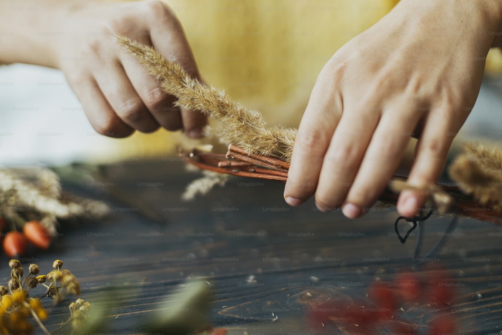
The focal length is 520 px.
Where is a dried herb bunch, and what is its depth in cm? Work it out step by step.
Pixel: (215, 105)
Edge pixels: (117, 39), (290, 156)
Span in pixels = sqrt((290 - 117)^2 + (156 - 39)^2) = 209 px
Actual span: about 11.5 cm
Depth = focal length * actual span / span in pixels = 520 * 11.5 / 209 = 28.6 cm
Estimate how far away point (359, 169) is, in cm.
25.5
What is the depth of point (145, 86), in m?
0.316
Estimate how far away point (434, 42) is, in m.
0.266
